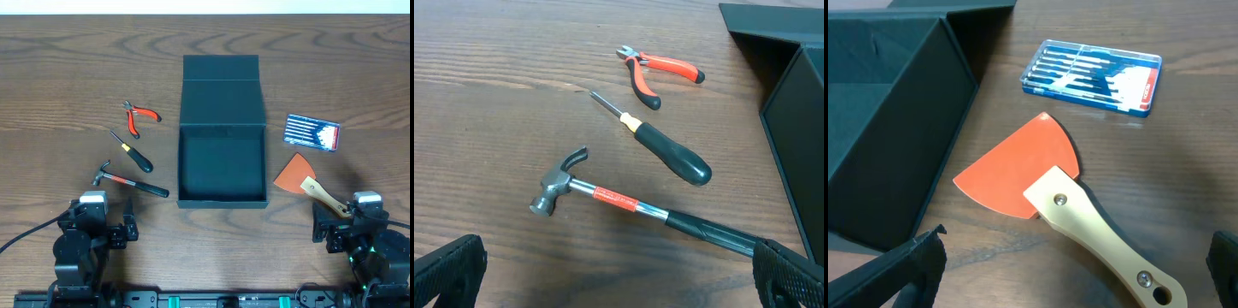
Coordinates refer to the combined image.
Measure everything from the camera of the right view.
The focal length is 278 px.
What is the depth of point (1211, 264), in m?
0.09
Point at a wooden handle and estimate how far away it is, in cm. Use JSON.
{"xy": [1059, 192], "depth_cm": 20.4}
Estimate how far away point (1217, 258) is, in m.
0.09
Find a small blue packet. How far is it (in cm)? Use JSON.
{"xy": [1094, 76], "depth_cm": 27.5}
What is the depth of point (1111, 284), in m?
0.18
